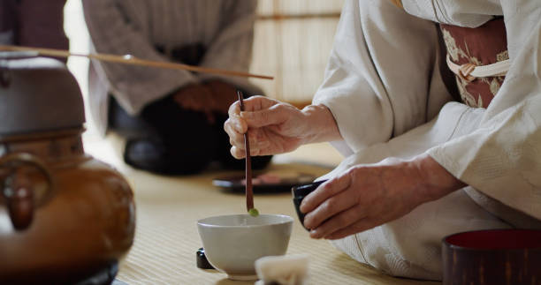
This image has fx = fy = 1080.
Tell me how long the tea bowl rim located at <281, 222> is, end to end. 0.13 m
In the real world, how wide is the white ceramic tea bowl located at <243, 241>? 0.12 m
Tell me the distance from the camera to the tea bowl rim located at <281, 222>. 1.43 m
